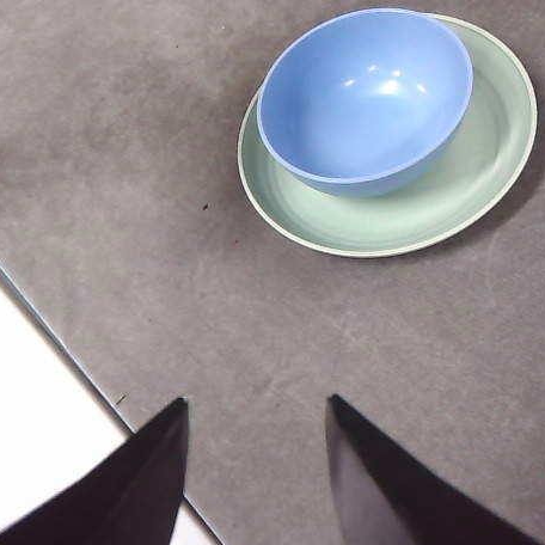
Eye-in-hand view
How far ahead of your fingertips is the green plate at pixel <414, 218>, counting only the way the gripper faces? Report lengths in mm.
247mm
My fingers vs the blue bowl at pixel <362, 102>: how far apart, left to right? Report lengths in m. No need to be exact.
right: 0.08m
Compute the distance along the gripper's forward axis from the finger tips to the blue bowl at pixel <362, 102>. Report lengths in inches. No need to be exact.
12in
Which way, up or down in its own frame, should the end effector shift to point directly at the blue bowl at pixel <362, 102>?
up
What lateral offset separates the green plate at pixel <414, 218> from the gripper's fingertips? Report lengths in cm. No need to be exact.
right: 11cm
